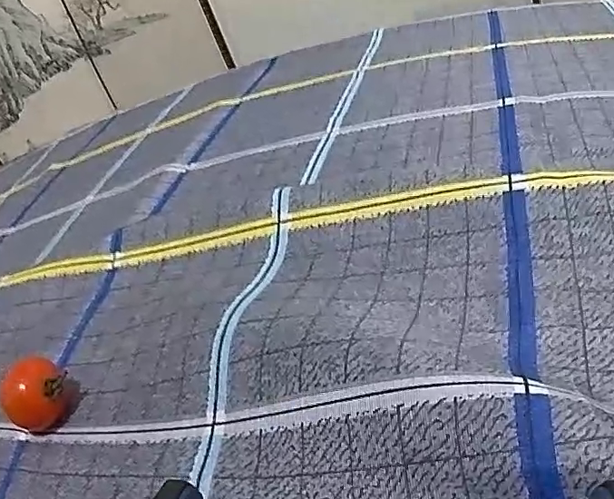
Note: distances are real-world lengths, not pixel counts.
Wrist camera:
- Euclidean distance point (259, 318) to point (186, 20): 33.3 in
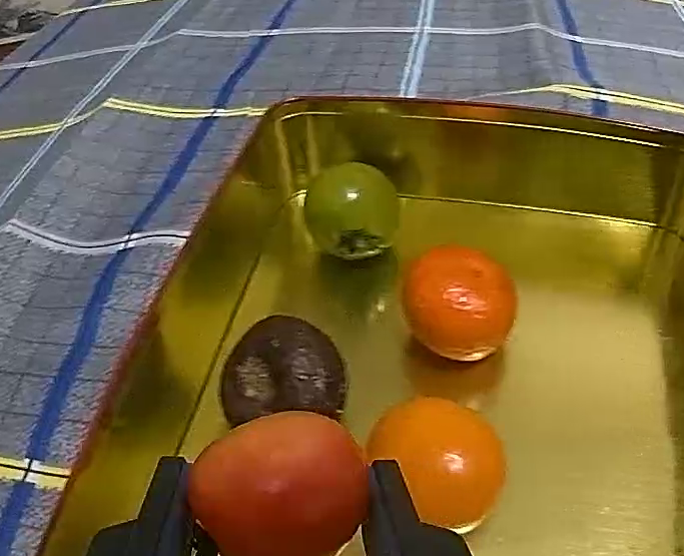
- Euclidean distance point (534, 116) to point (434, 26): 8.0 in
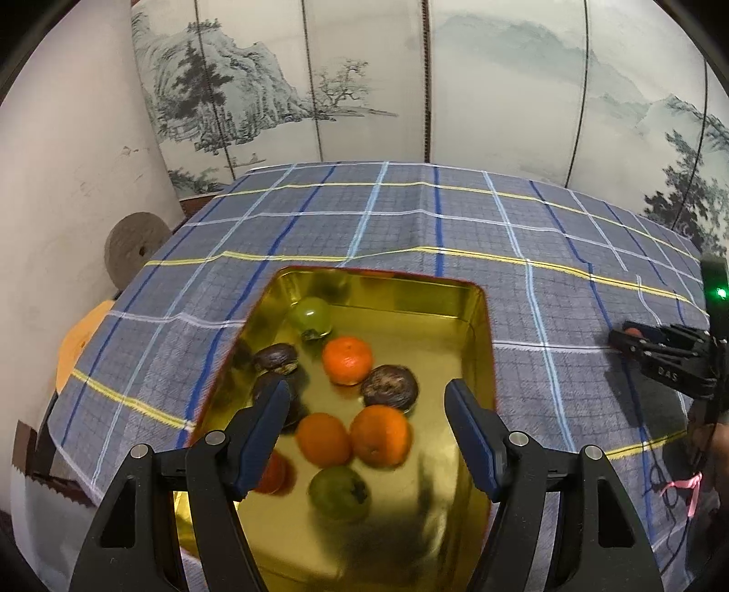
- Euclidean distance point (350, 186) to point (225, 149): 42.0 in
